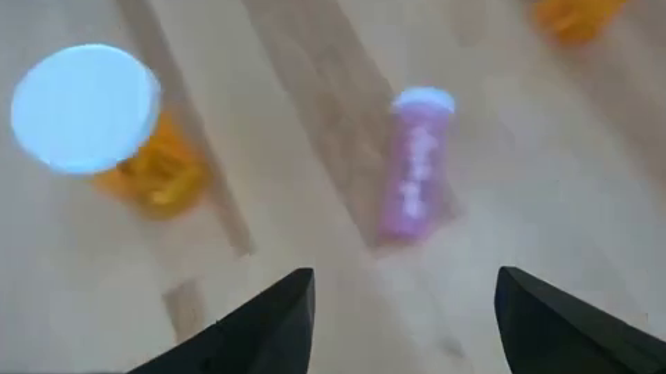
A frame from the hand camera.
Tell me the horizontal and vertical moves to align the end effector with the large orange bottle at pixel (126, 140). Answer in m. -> 0.083 m left and 0.027 m up.
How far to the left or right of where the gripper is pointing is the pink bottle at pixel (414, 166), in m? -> 0.012 m right.
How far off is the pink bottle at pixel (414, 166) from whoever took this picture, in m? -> 0.210 m.
